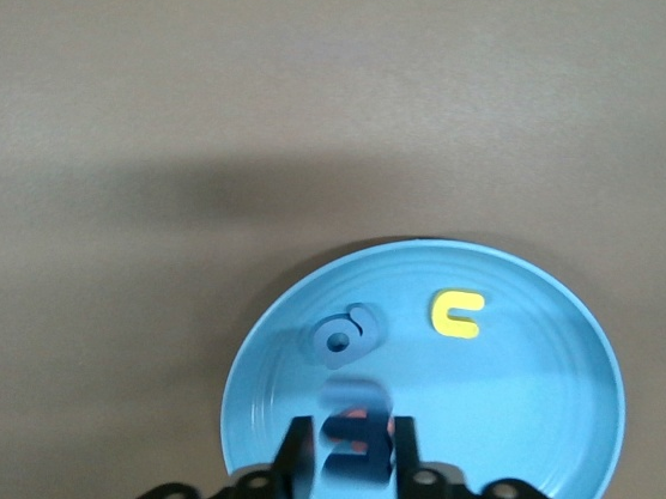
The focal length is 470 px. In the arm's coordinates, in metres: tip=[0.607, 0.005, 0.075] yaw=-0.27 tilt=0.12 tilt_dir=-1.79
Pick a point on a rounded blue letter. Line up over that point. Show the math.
Rounded blue letter: pixel (343, 334)
Spot straight below the gripper: (359, 363)
Error right in the picture ~ -0.008 m
Error up in the picture ~ 0.013 m
Picture right, in the arm's axes = (cos(yaw), sin(yaw)) = (cos(-0.27), sin(-0.27)) = (0.964, -0.267)
Picture up, in the arm's axes = (-sin(yaw), cos(yaw)) = (0.267, 0.964)
Move = error right * picture right + error up * picture up = -0.008 * (0.964, -0.267) + 0.013 * (0.267, 0.964) = (-0.004, 0.015) m
Target = tip + move = (0.607, 0.005) + (-0.004, 0.015) = (0.603, 0.020) m
Distance to move = sqrt((-0.004)**2 + 0.015**2) = 0.016 m
Already lined up (within 0.02 m)? 0.016 < 0.02, so yes
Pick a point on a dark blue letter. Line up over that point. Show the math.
Dark blue letter: pixel (355, 445)
Spot straight below the gripper: (359, 363)
Error right in the picture ~ -0.004 m
Error up in the picture ~ -0.044 m
Picture right, in the arm's axes = (cos(yaw), sin(yaw)) = (cos(-0.27), sin(-0.27)) = (0.964, -0.267)
Picture up, in the arm's axes = (-sin(yaw), cos(yaw)) = (0.267, 0.964)
Move = error right * picture right + error up * picture up = -0.004 * (0.964, -0.267) + (-0.044) * (0.267, 0.964) = (-0.016, -0.041) m
Target = tip + move = (0.607, 0.005) + (-0.016, -0.041) = (0.591, -0.036) m
Distance to move = sqrt((-0.016)**2 + (-0.041)**2) = 0.044 m
Already lined up (within 0.02 m)? 0.044 >= 0.02, so no
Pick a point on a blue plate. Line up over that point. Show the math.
Blue plate: pixel (537, 378)
Spot straight below the gripper: (359, 363)
Error right in the picture ~ 0.090 m
Error up in the picture ~ -0.014 m
Picture right, in the arm's axes = (cos(yaw), sin(yaw)) = (cos(-0.27), sin(-0.27)) = (0.964, -0.267)
Picture up, in the arm's axes = (-sin(yaw), cos(yaw)) = (0.267, 0.964)
Move = error right * picture right + error up * picture up = 0.090 * (0.964, -0.267) + (-0.014) * (0.267, 0.964) = (0.083, -0.038) m
Target = tip + move = (0.607, 0.005) + (0.083, -0.038) = (0.690, -0.033) m
Distance to move = sqrt(0.083**2 + (-0.038)**2) = 0.091 m
Already lined up (within 0.02 m)? 0.091 >= 0.02, so no
